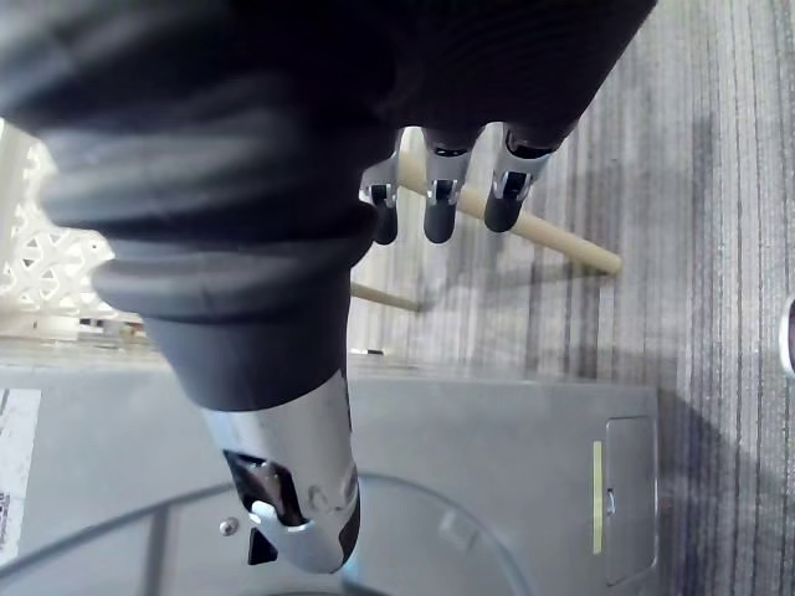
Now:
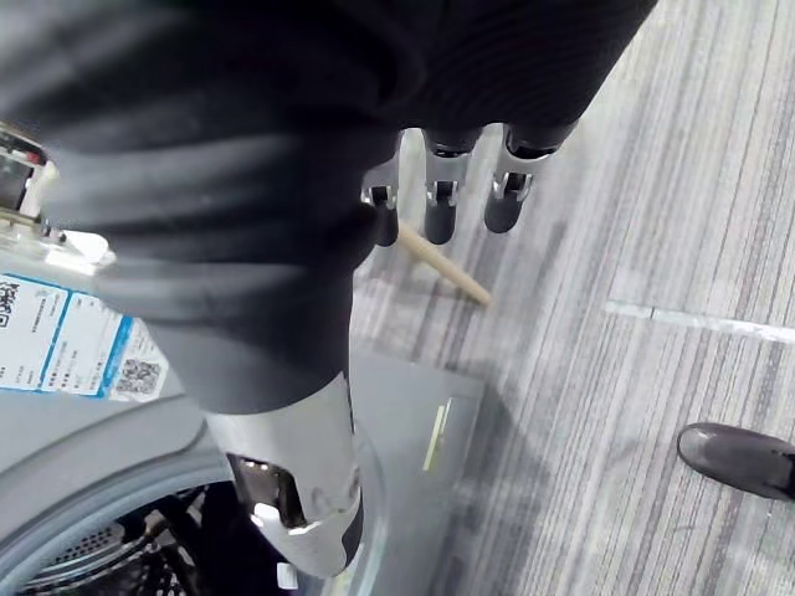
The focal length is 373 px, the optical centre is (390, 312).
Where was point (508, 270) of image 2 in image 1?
[637, 213]
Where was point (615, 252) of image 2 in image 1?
out of view
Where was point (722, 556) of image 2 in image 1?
out of view
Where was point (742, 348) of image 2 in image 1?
out of view
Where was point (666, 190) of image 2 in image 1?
out of view
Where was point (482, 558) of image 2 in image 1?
out of view
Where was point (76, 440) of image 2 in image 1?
out of view
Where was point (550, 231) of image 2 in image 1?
[691, 135]
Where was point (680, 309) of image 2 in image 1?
out of view
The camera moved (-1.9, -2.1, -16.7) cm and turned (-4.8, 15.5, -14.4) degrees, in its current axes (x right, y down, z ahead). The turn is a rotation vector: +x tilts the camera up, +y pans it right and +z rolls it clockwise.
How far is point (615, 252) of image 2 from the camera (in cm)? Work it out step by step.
In image 1: out of view, so can't triangulate
Estimated depth ≈ 59.2 cm
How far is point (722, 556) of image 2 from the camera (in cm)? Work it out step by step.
In image 1: out of view, so can't triangulate
Estimated depth ≈ 43.9 cm
